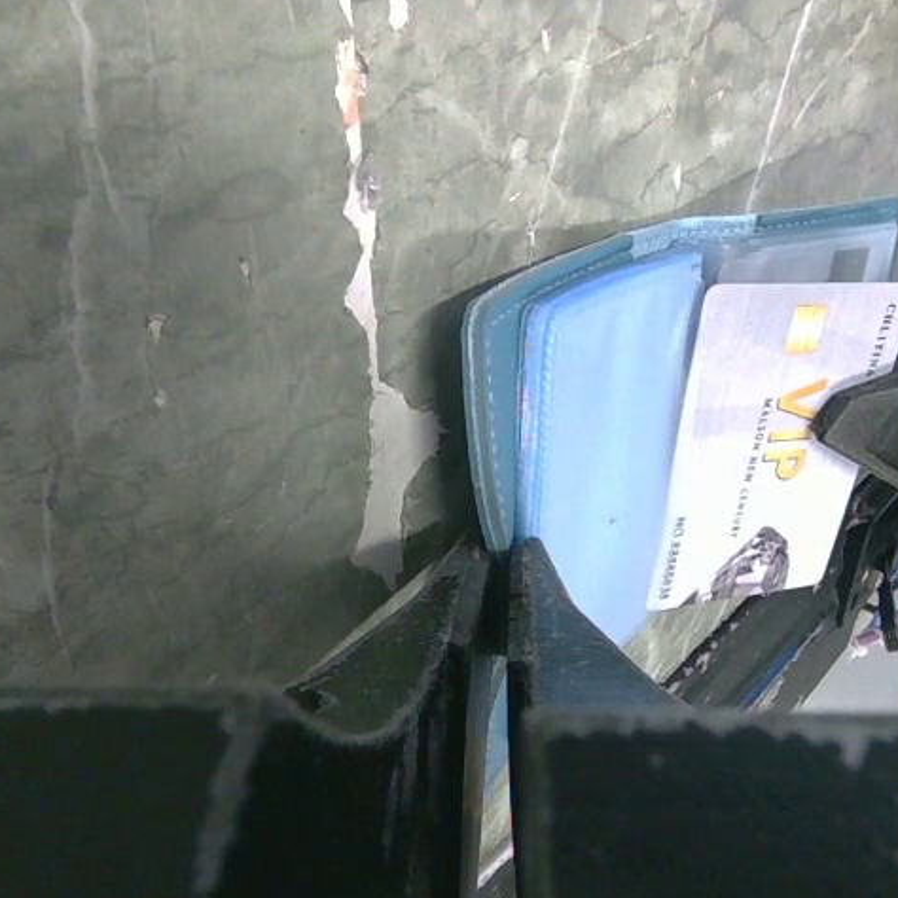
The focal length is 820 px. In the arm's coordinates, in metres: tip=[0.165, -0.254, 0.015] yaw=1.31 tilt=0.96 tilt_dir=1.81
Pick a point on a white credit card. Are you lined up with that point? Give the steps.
White credit card: pixel (792, 340)
Going straight down, the gripper lands at: (458, 527)
Offset right in the image ≈ 0.077 m
Offset up in the image ≈ 0.024 m
Image right, in the arm's axes = (cos(yaw), sin(yaw)) = (cos(1.31), sin(1.31)) = (0.258, 0.966)
Image up, in the arm's axes = (-sin(yaw), cos(yaw)) = (-0.966, 0.258)
Move = offset right × image right + offset up × image up = 0.077 × (0.258, 0.966) + 0.024 × (-0.966, 0.258) = (-0.003, 0.081) m
Target = tip + move = (0.165, -0.254) + (-0.003, 0.081) = (0.162, -0.173) m
Distance to move = √((-0.003)² + 0.081²) = 0.081 m
Lined up (within 0.02 m)? 0.081 ≥ 0.02, so no
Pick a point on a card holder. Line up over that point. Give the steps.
Card holder: pixel (582, 326)
Going straight down, the gripper lands at: (458, 527)
Offset right in the image ≈ 0.018 m
Offset up in the image ≈ 0.038 m
Image right, in the arm's axes = (cos(yaw), sin(yaw)) = (cos(1.31), sin(1.31)) = (0.258, 0.966)
Image up, in the arm's axes = (-sin(yaw), cos(yaw)) = (-0.966, 0.258)
Move = offset right × image right + offset up × image up = 0.018 × (0.258, 0.966) + 0.038 × (-0.966, 0.258) = (-0.032, 0.027) m
Target = tip + move = (0.165, -0.254) + (-0.032, 0.027) = (0.133, -0.227) m
Distance to move = √((-0.032)² + 0.027²) = 0.042 m
Already lined up (within 0.02 m)? 0.042 ≥ 0.02, so no
